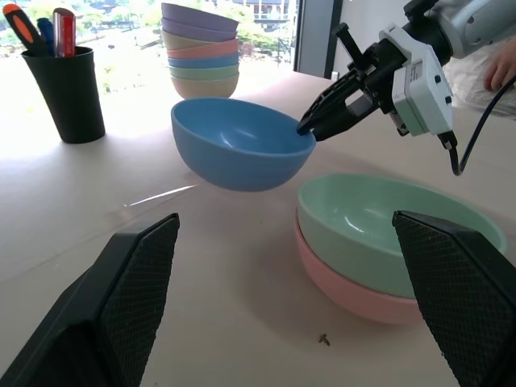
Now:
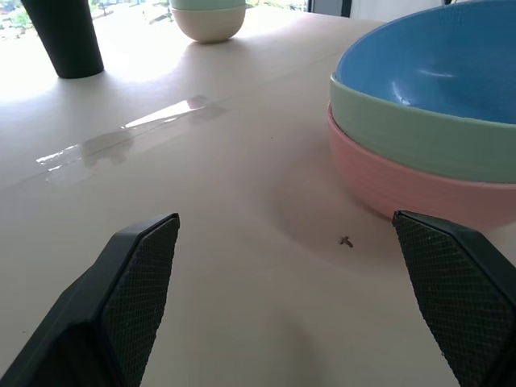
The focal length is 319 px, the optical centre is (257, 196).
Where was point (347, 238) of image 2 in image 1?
[325, 336]
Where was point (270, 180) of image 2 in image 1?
[259, 273]
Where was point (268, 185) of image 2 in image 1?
[257, 279]
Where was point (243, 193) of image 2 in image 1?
[235, 288]
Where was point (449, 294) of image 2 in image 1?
on the gripper
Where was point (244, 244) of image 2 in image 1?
[236, 345]
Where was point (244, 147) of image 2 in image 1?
[236, 234]
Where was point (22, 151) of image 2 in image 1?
[30, 229]
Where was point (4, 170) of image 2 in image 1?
[14, 252]
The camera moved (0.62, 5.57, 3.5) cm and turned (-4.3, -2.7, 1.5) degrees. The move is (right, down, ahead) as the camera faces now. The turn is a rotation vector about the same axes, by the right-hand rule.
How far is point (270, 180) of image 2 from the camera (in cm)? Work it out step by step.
In image 1: (259, 273)
Lens distortion: small
Corrected for the turn = (259, 273) rotated by (4.3, 2.7, -1.5) degrees = (276, 248)
Disparity in y = 248 - 180 = 68 px
Pixels from centre = 248 - 196 = 52 px
Depth = (focal length * move down - pixels from centre * move ahead) / disparity = (319 * 5.57 - 52 * 3.5) / 68 = (1776.83 - 182) / 68 = 1594.83 / 68 = 23.5 cm
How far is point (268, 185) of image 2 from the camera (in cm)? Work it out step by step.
In image 1: (257, 279)
Lens distortion: small
Corrected for the turn = (257, 279) rotated by (4.3, 2.7, -1.5) degrees = (274, 254)
Disparity in y = 254 - 185 = 69 px
Pixels from centre = 254 - 196 = 58 px
Depth = (focal length * move down - pixels from centre * move ahead) / disparity = (319 * 5.57 - 58 * 3.5) / 69 = (1776.83 - 203) / 69 = 1573.83 / 69 = 22.8 cm
